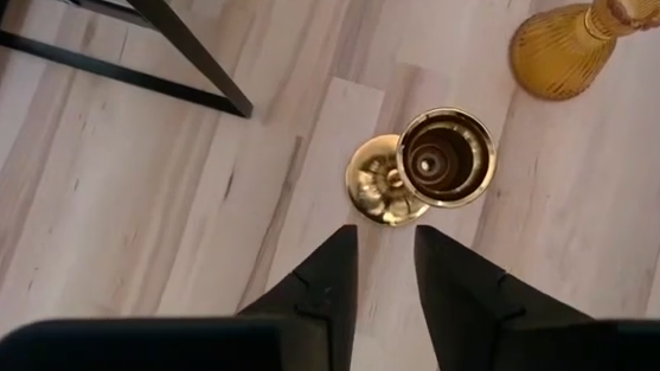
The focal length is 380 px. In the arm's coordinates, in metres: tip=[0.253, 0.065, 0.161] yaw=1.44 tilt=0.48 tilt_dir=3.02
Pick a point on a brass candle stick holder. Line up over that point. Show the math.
Brass candle stick holder: at (417, 170)
Spot straight below the gripper: (369, 236)
Offset right in the image ≈ 0.012 m
Offset up in the image ≈ 0.026 m
Image right, in the arm's axes = (cos(yaw), sin(yaw)) = (cos(1.44), sin(1.44)) = (0.130, 0.991)
Image up, in the arm's axes = (-sin(yaw), cos(yaw)) = (-0.991, 0.130)
Move = offset right · image right + offset up · image up = 0.012 · (0.130, 0.991) + 0.026 · (-0.991, 0.130) = (-0.024, 0.015) m
New position = tip + move = (0.253, 0.065) + (-0.024, 0.015) = (0.229, 0.080) m
Distance to move = √((-0.024)² + 0.015²) = 0.028 m
Already lined up (within 0.02 m)? 0.028 ≥ 0.02, so no
